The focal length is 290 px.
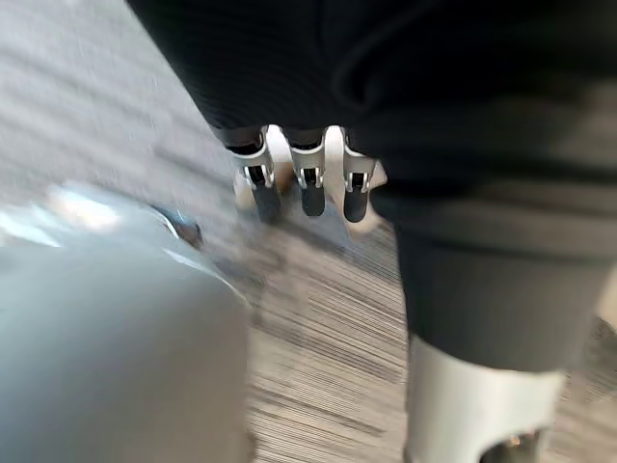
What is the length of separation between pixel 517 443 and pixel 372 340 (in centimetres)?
56.4

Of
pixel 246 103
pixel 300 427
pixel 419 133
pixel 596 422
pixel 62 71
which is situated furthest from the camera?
pixel 596 422

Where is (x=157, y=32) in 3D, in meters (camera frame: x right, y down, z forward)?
(-0.035, -0.046, 0.065)

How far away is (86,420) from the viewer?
0.12 meters

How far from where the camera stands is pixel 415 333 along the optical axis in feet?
0.27

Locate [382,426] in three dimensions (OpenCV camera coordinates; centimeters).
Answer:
(14.4, 40.8, 64.1)

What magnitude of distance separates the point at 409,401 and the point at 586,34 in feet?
0.30

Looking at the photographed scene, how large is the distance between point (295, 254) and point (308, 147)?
0.41 m

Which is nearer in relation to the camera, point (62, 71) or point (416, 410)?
point (416, 410)

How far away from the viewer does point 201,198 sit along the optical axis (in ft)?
1.68

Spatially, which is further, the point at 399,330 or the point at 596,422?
the point at 596,422

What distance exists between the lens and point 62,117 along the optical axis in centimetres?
45.4

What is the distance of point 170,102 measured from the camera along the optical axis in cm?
48.5

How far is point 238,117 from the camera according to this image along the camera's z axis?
8.7 cm

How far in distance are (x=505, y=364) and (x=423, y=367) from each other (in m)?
0.02

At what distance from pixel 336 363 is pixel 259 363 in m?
0.16

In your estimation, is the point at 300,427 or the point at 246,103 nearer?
the point at 246,103

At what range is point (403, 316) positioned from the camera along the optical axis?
2.040ft

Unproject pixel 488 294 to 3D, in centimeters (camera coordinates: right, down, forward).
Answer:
(3.8, 1.2, 6.5)

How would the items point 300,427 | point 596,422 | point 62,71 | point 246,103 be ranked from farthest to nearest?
1. point 596,422
2. point 300,427
3. point 62,71
4. point 246,103

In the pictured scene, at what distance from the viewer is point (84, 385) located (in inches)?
4.93

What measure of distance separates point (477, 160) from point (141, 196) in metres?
0.54

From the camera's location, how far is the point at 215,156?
20.04 inches
